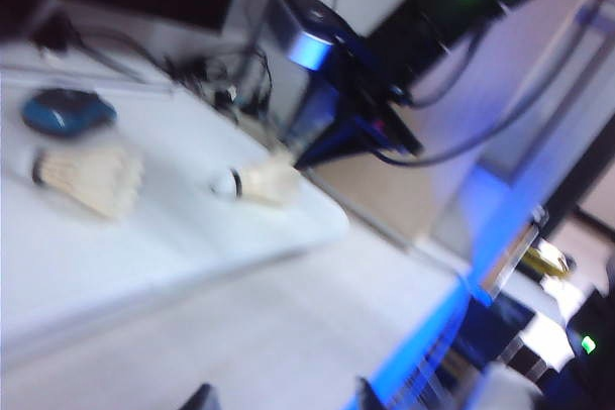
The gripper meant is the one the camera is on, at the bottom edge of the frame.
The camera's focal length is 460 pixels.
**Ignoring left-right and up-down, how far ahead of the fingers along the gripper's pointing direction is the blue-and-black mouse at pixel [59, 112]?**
Something like 0.330m.

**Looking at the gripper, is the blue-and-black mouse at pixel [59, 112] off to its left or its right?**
Left, that's it.

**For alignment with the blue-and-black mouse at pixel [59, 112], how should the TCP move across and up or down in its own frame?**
Move 0.234m left and 0.042m down.

